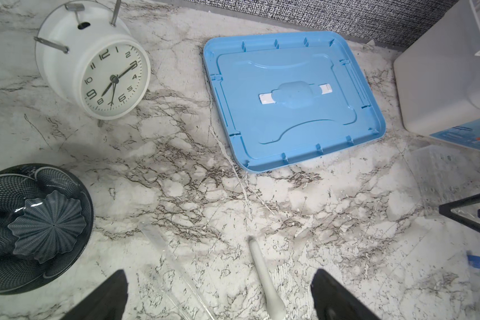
Question: A hand reaching in from which edge of the photo is more likely to knock the black patterned dish located at (19,228), left or right?
Answer: left

Question: Which border of the frame, left or right, lies furthest from the black patterned dish located at (19,228)?
Answer: right

Question: Which way should the gripper move sideways to bump into the white pestle, left or right, from the camera's view?
Answer: right

